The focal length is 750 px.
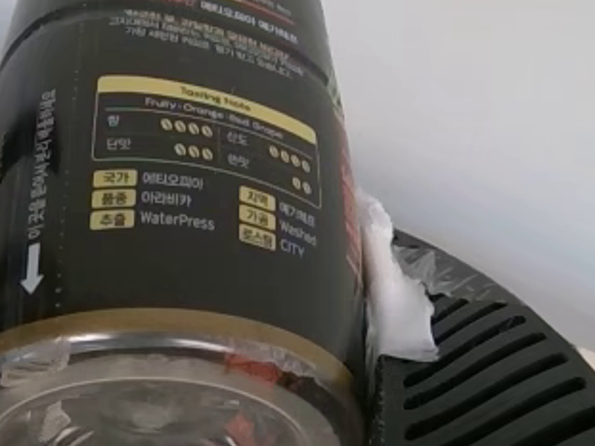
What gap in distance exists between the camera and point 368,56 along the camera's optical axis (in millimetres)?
370

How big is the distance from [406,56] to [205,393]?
0.994ft

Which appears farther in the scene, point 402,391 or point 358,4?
point 358,4

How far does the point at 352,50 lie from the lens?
1.212 feet

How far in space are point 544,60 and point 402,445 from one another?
0.313 meters

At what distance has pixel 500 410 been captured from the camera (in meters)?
0.084

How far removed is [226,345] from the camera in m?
0.082

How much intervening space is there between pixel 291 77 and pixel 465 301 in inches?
1.58

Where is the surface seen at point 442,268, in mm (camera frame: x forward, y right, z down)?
(104, 19, 6)

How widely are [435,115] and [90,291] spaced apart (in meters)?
0.322

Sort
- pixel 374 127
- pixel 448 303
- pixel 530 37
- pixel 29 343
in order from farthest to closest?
pixel 374 127 > pixel 530 37 > pixel 448 303 > pixel 29 343

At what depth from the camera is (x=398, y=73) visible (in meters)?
0.373

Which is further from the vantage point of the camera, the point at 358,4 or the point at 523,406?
the point at 358,4

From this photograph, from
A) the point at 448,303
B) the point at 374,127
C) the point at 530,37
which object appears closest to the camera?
the point at 448,303

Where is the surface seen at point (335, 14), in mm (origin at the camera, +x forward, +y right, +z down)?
(359, 17, -97)

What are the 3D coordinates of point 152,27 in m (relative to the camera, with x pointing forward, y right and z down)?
(0.104, -0.020, -0.027)

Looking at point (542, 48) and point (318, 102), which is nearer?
point (318, 102)

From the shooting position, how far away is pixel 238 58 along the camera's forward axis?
106mm

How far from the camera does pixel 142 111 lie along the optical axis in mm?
95

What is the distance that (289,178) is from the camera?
9.9 cm

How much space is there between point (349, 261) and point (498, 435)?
0.030m

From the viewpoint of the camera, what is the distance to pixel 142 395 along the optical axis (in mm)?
87

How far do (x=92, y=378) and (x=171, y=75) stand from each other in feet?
0.136
